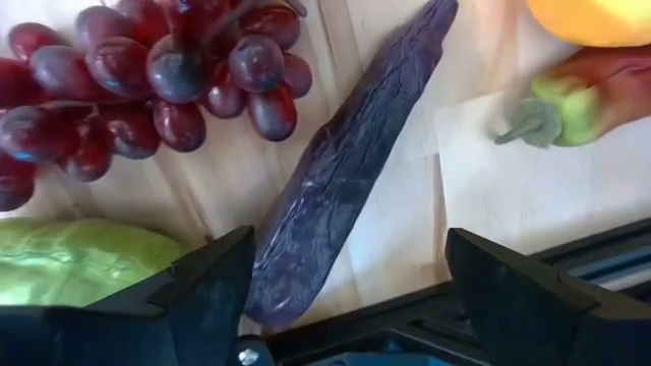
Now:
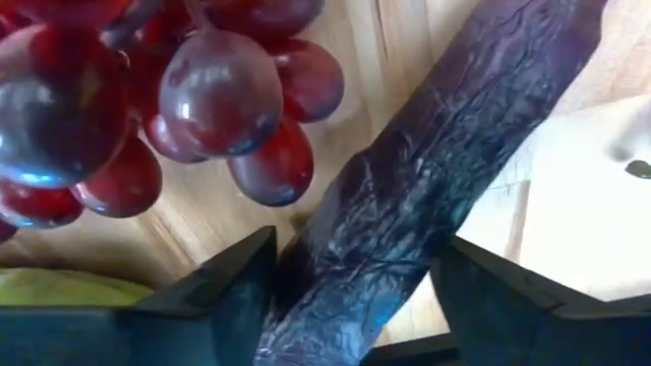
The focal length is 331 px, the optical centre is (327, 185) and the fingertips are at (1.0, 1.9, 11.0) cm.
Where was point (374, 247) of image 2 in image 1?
[336, 168]
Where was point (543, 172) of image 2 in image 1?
[445, 146]
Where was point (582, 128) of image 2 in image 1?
[461, 115]
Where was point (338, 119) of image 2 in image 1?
[309, 108]
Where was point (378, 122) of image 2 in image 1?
[334, 107]
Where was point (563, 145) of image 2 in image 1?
[452, 127]
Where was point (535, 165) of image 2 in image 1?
[439, 141]
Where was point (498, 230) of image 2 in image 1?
[426, 192]
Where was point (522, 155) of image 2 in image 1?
[428, 132]
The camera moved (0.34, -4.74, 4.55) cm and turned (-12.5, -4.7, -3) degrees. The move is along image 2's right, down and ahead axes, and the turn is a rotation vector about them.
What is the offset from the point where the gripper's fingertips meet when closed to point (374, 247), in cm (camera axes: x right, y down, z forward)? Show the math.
In image 1: (336, 168)
Lens distortion: small
Corrected for the turn = (336, 168) rotated by (12.5, 4.7, 3) degrees = (367, 95)
Disparity in y = 95 - 247 = -152 px
Pixels from centre = 95 - 185 = -90 px
Depth = (focal length × move down - pixels from centre × move ahead) / disparity = (331 × (-4.74) - (-90) × 4.55) / (-152) = (-1568.94 - (-409.5)) / (-152) = -1159.44 / (-152) = 7.6 cm
Right of the camera = (x - centre x) × depth / focal length = (374 - 327) × 7.6 / 331 = 1.1 cm
Down from the camera = (y - centre y) × depth / focal length = (247 - 185) × 7.6 / 331 = 1.4 cm
From the fingertips = (right, down, depth) - fingertips = (1.1, 1.4, 7.6) - (1.0, 1.9, 11.0) = (0.1, -0.5, -3.4) cm
Between the fingers? maybe
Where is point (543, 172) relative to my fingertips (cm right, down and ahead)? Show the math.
In image 1: (445, 146)
Lens distortion: small
Corrected for the turn = (445, 146) rotated by (12.5, 4.7, 3) degrees = (488, 75)
Disparity in y = 75 - 172 = -97 px
Pixels from centre = 75 - 185 = -110 px
Depth = (focal length × move down - pixels from centre × move ahead) / disparity = (331 × (-4.74) - (-110) × 4.55) / (-97) = (-1568.94 - (-500.5)) / (-97) = -1068.44 / (-97) = 11.0 cm
Right of the camera = (x - centre x) × depth / focal length = (543 - 327) × 11.0 / 331 = 7.2 cm
Down from the camera = (y - centre y) × depth / focal length = (172 - 185) × 11.0 / 331 = -0.4 cm
From the fingertips = (right, down, depth) - fingertips = (7.2, -0.4, 11.0) - (1.0, 1.9, 11.0) = (6.2, -2.3, 0.0) cm
Between the fingers? no
